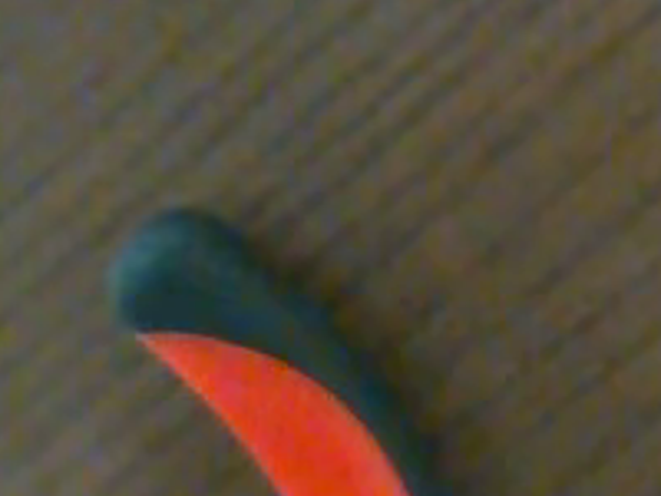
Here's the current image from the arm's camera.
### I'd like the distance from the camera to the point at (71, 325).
approximately 0.109 m

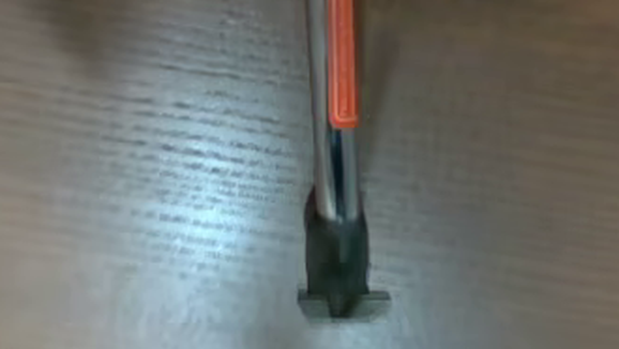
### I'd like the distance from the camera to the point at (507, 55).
approximately 0.155 m

